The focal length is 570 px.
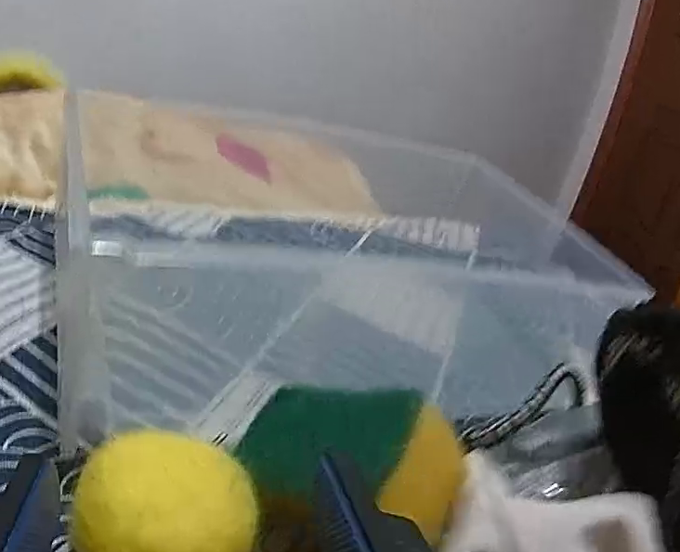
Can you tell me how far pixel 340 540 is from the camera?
9.5cm

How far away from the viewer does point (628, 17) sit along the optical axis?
2.06 meters

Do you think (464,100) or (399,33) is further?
(464,100)

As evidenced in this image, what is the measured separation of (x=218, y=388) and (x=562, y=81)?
7.586 feet

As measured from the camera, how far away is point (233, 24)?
4.852 feet

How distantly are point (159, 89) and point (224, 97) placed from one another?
19.2 cm

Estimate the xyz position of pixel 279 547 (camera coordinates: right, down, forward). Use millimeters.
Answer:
(-14, 75, 145)

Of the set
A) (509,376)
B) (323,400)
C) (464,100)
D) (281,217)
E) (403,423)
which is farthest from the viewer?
(464,100)

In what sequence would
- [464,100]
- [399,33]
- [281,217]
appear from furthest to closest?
[464,100]
[399,33]
[281,217]

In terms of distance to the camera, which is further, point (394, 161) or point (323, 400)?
point (394, 161)

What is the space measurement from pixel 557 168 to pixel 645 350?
2.38m

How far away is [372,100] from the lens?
1789 mm

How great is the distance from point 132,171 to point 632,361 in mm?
245

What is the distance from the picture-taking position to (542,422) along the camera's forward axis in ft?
0.63

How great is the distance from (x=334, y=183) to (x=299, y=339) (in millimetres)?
184

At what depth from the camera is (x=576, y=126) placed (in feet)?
7.39

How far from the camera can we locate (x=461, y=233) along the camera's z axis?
1.251 ft

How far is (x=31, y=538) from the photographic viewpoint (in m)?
0.08

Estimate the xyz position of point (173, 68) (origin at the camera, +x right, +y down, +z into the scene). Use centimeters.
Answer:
(-43.4, -58.5, 146.3)

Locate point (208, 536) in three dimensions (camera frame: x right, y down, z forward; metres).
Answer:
(-0.028, 0.060, 0.119)

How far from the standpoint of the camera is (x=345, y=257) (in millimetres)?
165

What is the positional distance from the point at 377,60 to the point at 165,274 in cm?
173.6

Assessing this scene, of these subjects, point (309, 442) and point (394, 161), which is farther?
point (394, 161)
